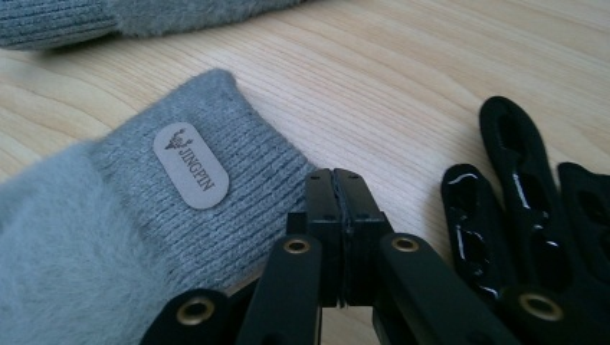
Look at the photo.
Which is closest to the camera between pixel column 511, row 295 and pixel column 131, row 117?
=> pixel column 511, row 295
Please tell me the depth of pixel column 370, row 109 as seen from the camera. (in mm) A rough figure will do. Number only.
=> 151
distance camera pixel column 180, row 108
(in mm) A rough figure will do. Number only.
=> 136
Let me know the depth of pixel column 223, row 22. (in mm) A rough figure will do. Number only.
=> 178
how far apart pixel column 180, row 108 and pixel column 131, row 117
(in mm) A rough figure will do. Number only.
=> 29
How far away does pixel column 590, row 269 sit from the point where this was shot? (in mm) A rough figure will do. Number only.
=> 98
